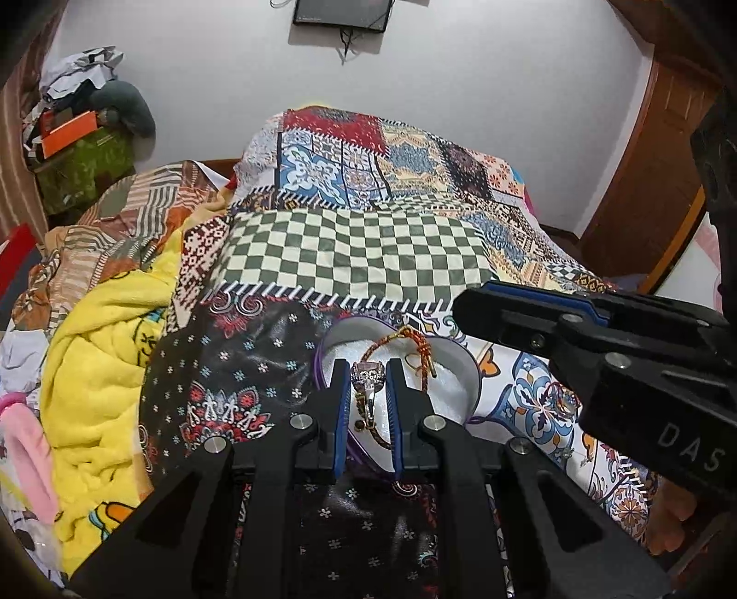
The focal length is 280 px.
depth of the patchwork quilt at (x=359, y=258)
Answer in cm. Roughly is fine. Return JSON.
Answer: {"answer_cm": 25}
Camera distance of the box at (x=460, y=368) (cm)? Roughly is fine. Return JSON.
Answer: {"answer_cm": 17}
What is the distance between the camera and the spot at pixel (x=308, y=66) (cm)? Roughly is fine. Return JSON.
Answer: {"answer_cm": 93}
